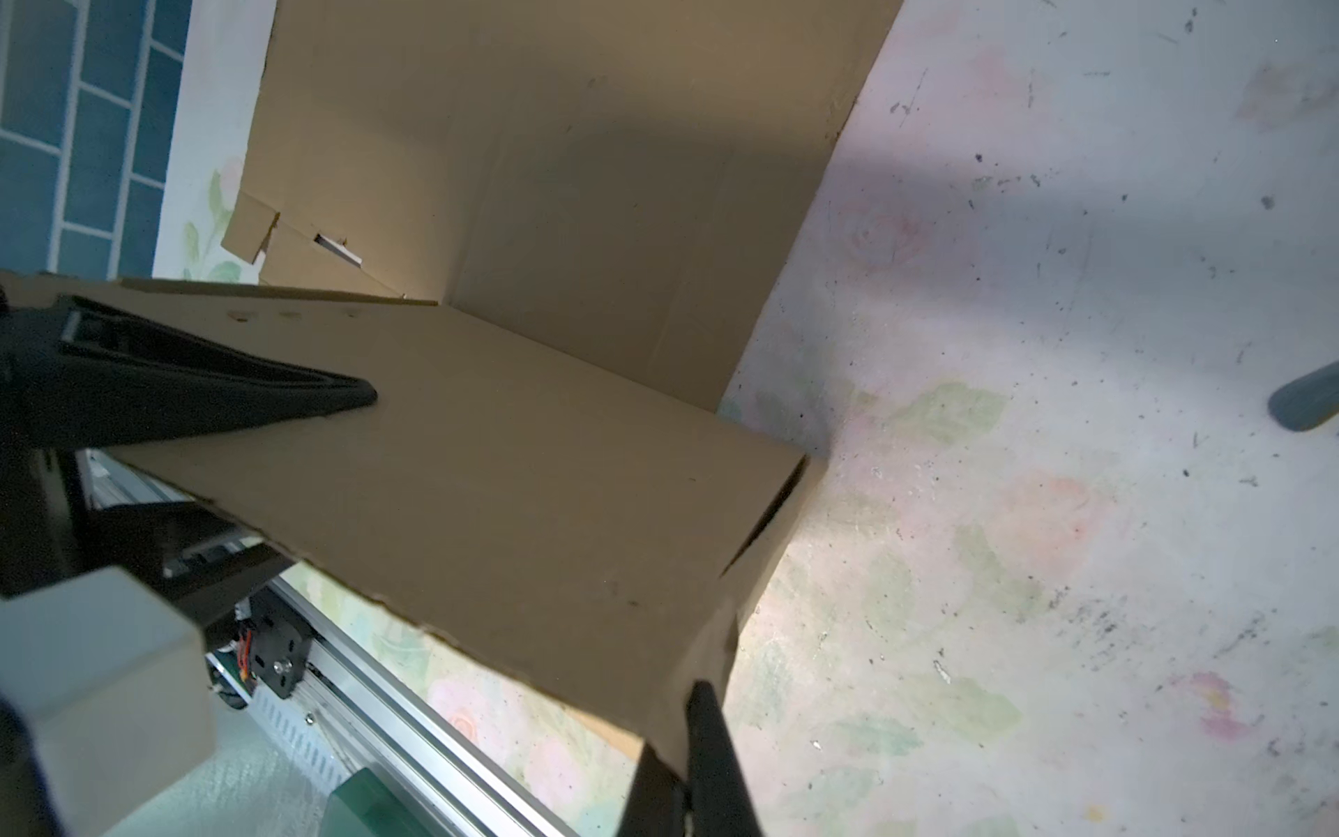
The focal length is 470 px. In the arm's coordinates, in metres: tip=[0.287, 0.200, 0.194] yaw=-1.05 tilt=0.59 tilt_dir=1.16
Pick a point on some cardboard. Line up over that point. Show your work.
Cardboard: at (560, 167)
Spot straight below the gripper: (711, 657)
Gap right in the image ≈ -0.148 m
Gap up in the image ≈ 0.214 m
Image right, in the arm's axes = (cos(yaw), sin(yaw)) = (cos(-1.05), sin(-1.05)) = (0.498, -0.867)
Image up, in the arm's axes = (-sin(yaw), cos(yaw)) = (0.867, 0.498)
Move = gap right * image right + gap up * image up = -0.148 * (0.498, -0.867) + 0.214 * (0.867, 0.498) = (0.112, 0.235) m
New position = tip + move = (0.287, 0.200) + (0.112, 0.235) = (0.399, 0.435) m
Length of the move = sqrt(0.112^2 + 0.235^2) = 0.260 m
Lined up to begin with (within 0.02 m)? 0.260 >= 0.02, so no
